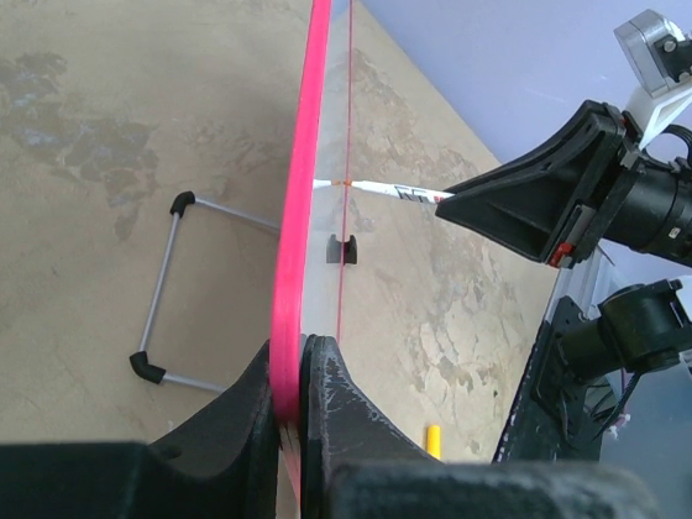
Q: Distance from camera to the spot at pixel 456,25: does it exceed 61 inches?
A: nope
Q: Compared with the spot at pixel 536,211, is the spot at pixel 485,324 closer to the camera?
A: nope
Q: Of the two, the spot at pixel 25,413 and the spot at pixel 419,373, which is closest to the camera?
A: the spot at pixel 25,413
Q: Between the spot at pixel 536,211 and the spot at pixel 456,25, what's the distance? In inches, please.
A: roughly 21.4 inches
Q: How much distance separates the camera from the spot at pixel 386,292? In inches, please.
A: roughly 20.9 inches
Q: How far does the camera sit from the spot at pixel 468,450? In inches, please.
A: roughly 19.7 inches
Q: distance from the spot at pixel 485,324 to the spot at pixel 25,413? In inches, please.
A: roughly 18.2 inches
